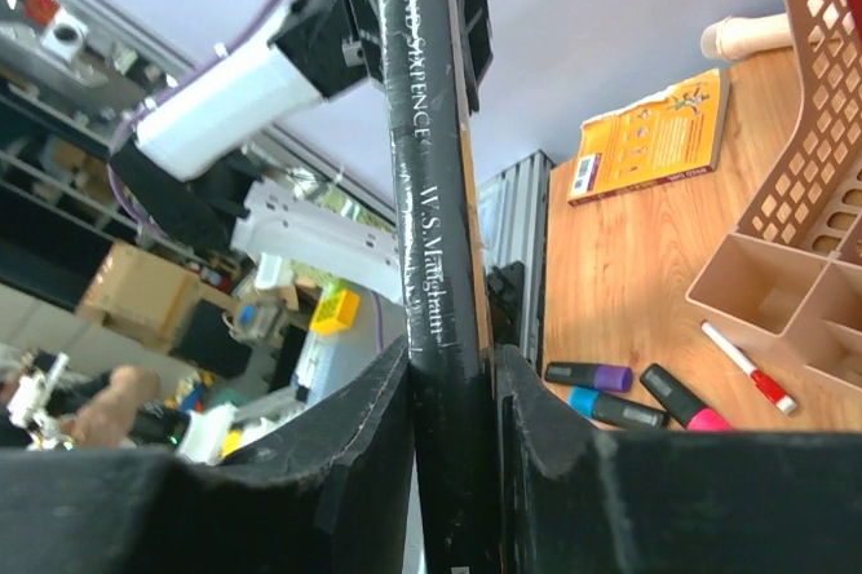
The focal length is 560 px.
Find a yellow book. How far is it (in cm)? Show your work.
Position in the image: (650, 144)
Edge pixels: (577, 165), (724, 116)
Span in pixels = sqrt((724 - 577)**2 + (165 - 116)**2) = 155 px
Physical span ~ 19.3 cm
Distance from the camera = focal length * physical span / span in pixels = 560 * 19.3 / 155 = 69.7 cm
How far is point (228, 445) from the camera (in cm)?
109.7
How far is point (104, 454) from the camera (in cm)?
3.4
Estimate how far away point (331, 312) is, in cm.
103.3
